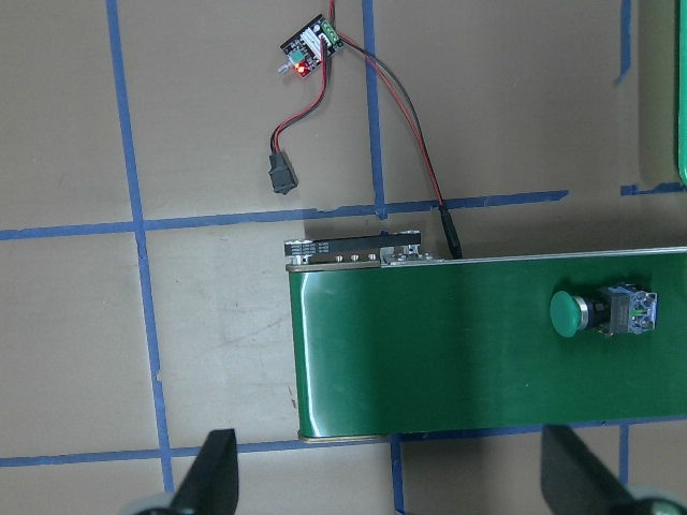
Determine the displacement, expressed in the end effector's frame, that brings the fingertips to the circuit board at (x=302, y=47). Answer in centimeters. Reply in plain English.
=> The hand-frame displacement from the fingertips to the circuit board at (x=302, y=47) is 5.7 cm left, 22.0 cm up and 33.4 cm forward.
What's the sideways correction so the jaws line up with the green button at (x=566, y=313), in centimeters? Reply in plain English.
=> Relative to the jaws, the side-to-side position of the green button at (x=566, y=313) is 16.9 cm right.
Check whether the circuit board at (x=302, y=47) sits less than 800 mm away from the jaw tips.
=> Yes
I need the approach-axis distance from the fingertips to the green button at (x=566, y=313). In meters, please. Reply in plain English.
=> The along-axis distance from the fingertips to the green button at (x=566, y=313) works out to 0.256 m.
